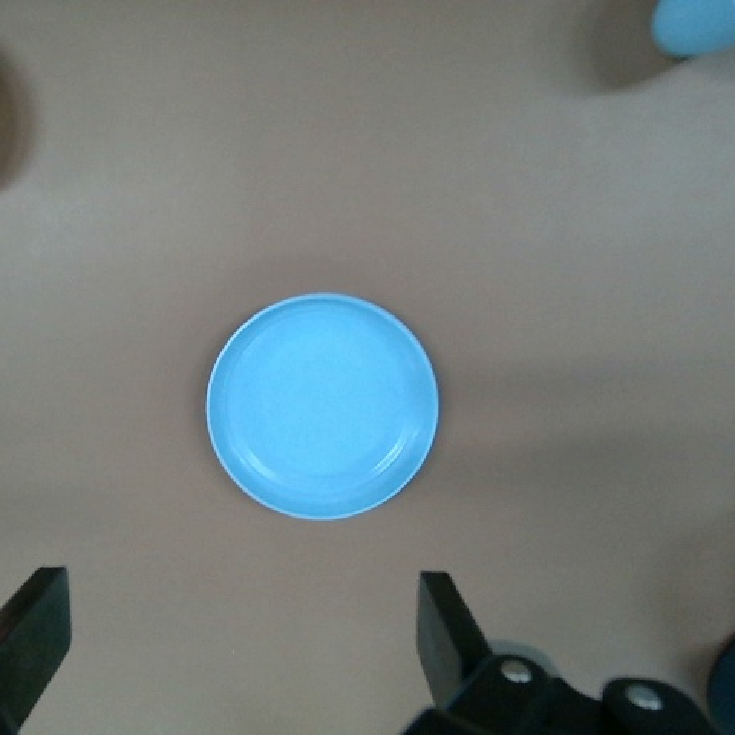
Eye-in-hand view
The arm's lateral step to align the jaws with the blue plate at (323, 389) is 4.5 centimetres to the right.
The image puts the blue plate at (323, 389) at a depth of 52.4 centimetres.
